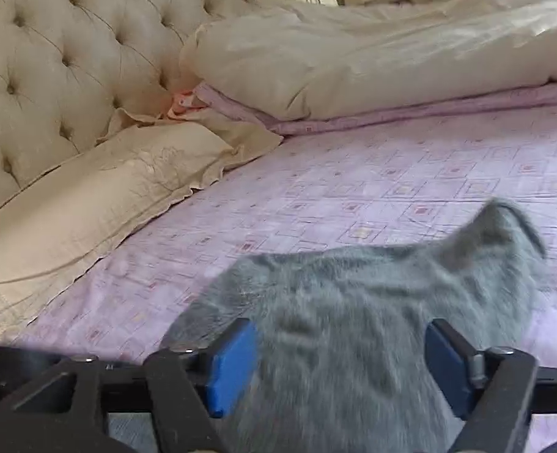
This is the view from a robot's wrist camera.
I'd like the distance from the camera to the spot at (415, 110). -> ~0.646m.
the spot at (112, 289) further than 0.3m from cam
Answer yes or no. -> Yes.
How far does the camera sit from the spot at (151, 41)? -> ~1.118m.
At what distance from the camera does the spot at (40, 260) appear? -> ~0.631m.
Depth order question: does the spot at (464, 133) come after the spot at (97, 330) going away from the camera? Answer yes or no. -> Yes.
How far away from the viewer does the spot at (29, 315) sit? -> ~0.572m.
